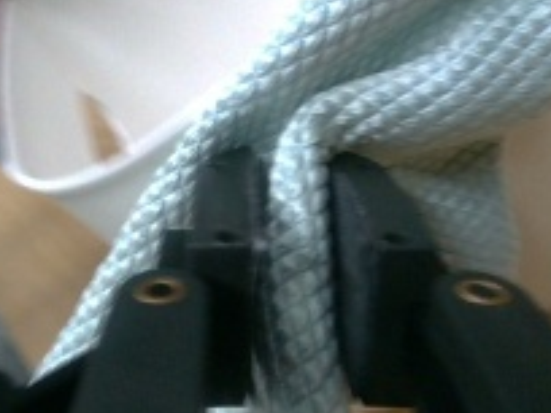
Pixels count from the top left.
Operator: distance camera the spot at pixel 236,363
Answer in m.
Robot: It's about 0.078 m away.
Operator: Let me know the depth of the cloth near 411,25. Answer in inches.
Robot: The camera is 3.8 in from the cloth near 411,25.
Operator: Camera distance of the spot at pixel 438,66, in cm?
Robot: It's 9.7 cm away.
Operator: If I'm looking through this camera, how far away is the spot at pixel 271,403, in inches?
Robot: It's 3.2 in away.
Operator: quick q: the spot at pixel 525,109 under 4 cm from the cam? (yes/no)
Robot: No
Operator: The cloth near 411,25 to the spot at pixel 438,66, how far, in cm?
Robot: Best guess: 0.8 cm.
